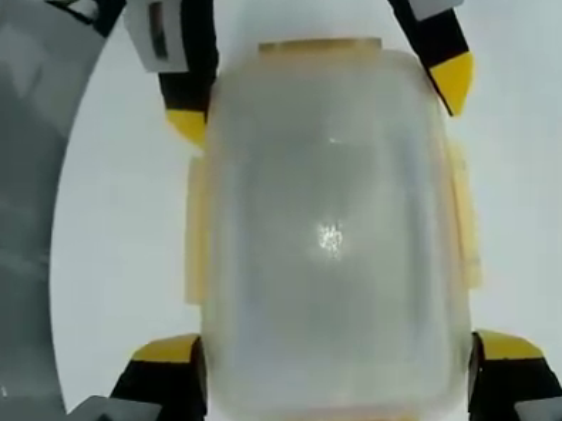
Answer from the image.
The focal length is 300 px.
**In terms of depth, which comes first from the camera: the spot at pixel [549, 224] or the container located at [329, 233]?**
the container located at [329, 233]

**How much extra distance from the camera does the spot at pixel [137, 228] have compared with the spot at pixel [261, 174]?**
72 mm

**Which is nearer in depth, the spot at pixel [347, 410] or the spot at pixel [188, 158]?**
the spot at pixel [347, 410]

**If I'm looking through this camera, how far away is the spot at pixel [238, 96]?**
140 mm

